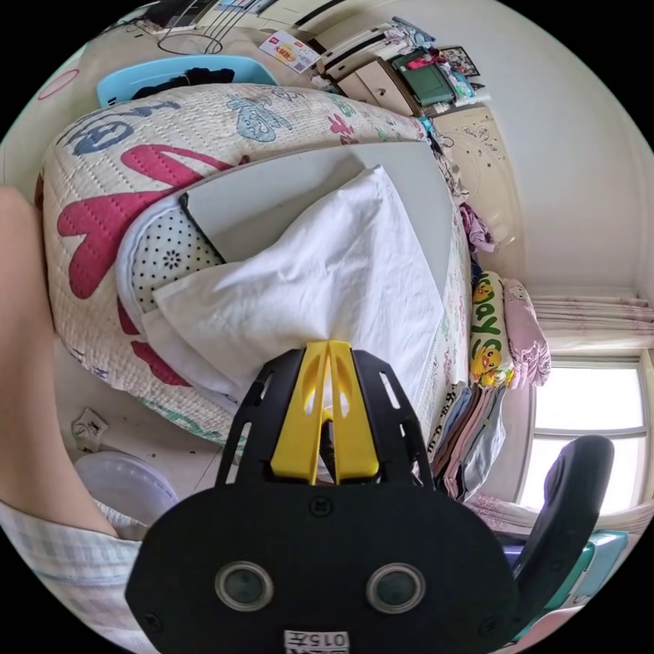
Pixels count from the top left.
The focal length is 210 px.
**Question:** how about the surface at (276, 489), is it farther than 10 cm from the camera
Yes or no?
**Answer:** No.

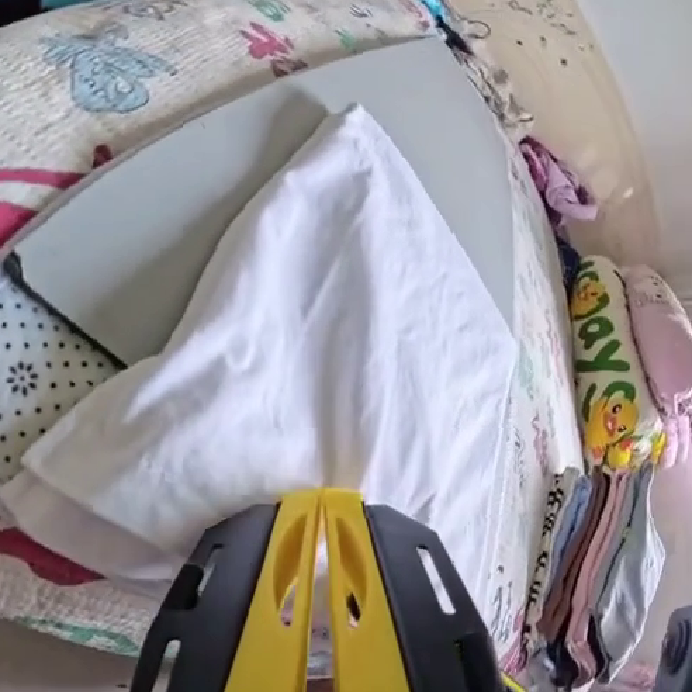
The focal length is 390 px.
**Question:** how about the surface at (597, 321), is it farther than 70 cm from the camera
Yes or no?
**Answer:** Yes.

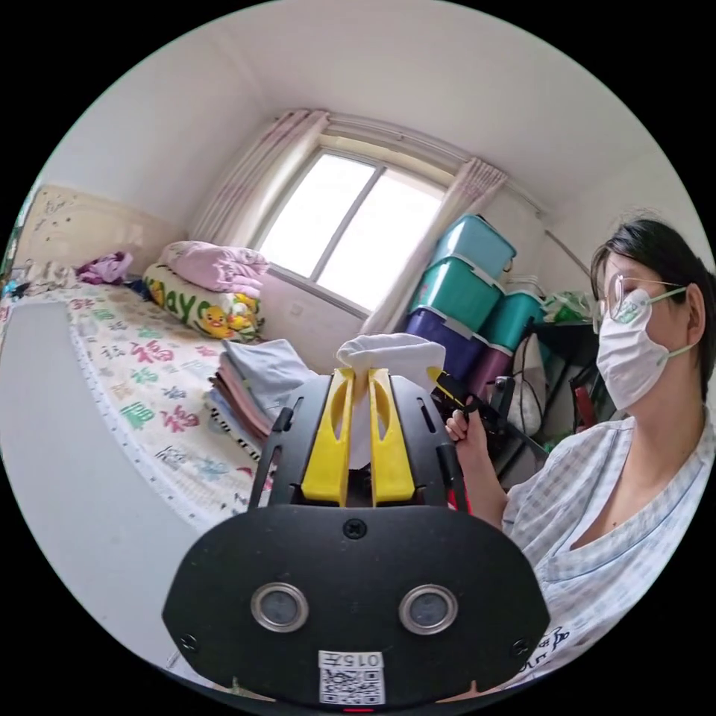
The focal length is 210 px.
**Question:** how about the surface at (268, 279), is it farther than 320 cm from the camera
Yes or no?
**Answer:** No.

